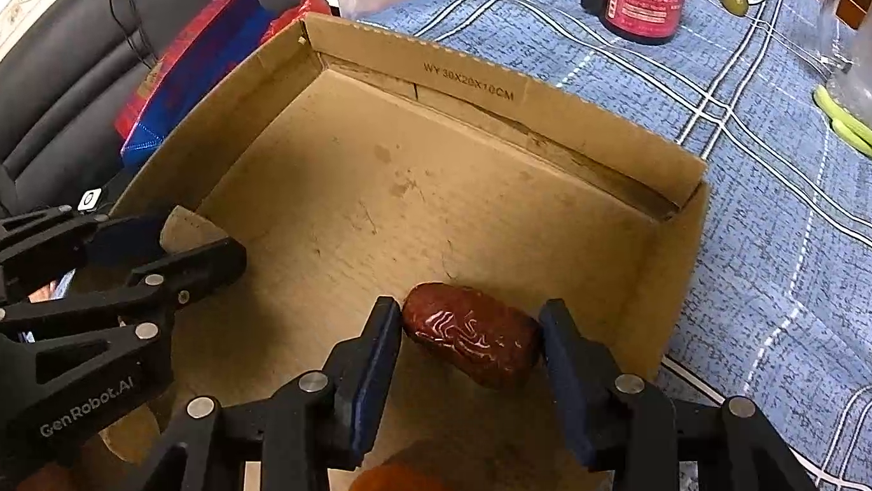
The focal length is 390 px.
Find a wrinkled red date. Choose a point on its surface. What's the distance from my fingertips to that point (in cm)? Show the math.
Where the fingertips would meet: pixel (471, 314), depth ≈ 12.9 cm
Wrinkled red date: pixel (470, 334), depth ≈ 10.3 cm
Ahead = object depth - fingertip depth = 10.3 - 12.9 = -2.6 cm
Right of the fingertips ≈ 0.0 cm
Down from the fingertips ≈ -0.1 cm
Total distance = √(ahead² + right² + down²) = √((-2.6)² + 0.0² + (-0.1)²) = 2.6 cm
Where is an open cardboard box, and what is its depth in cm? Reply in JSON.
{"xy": [474, 85], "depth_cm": 15.1}
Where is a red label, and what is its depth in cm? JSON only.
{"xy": [645, 10], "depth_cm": 19.6}
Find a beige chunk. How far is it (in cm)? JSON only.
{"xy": [184, 228], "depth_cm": 12.6}
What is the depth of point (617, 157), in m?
0.133
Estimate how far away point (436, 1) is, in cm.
22.9
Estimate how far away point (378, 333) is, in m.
0.096
